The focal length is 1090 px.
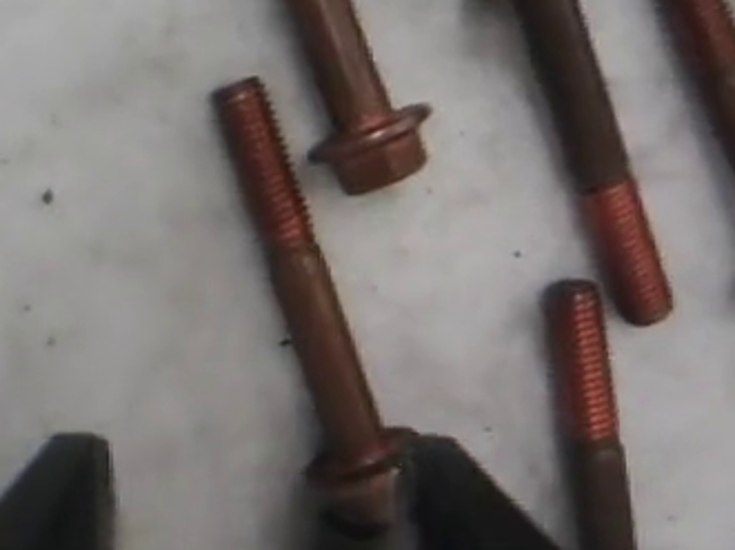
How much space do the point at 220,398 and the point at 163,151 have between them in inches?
1.68

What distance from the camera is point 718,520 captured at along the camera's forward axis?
0.22 meters

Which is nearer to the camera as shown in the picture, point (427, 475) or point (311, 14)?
point (427, 475)

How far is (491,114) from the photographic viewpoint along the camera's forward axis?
0.614 feet

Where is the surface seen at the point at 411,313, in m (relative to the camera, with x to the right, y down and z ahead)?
(0.008, 0.007, 0.190)

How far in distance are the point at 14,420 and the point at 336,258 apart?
5.9cm

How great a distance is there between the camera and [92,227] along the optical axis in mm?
168

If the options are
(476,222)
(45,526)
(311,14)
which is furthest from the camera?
(476,222)

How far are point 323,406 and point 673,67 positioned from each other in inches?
3.40

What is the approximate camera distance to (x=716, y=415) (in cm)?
21.5

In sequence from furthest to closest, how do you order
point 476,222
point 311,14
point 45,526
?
point 476,222, point 311,14, point 45,526

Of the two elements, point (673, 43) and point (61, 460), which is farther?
point (673, 43)

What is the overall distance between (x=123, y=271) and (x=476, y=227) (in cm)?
6.1

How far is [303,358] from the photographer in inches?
7.07

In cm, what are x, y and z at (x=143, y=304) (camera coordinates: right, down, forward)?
(-3.6, 0.5, 17.4)

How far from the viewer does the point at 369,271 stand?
0.19 metres

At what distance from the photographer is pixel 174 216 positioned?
173 mm

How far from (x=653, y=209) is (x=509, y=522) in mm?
115

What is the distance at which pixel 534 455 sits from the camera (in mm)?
204

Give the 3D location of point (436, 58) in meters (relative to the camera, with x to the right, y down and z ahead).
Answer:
(0.012, -0.036, 0.182)

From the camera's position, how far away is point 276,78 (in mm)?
173

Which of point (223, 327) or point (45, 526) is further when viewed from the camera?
point (223, 327)
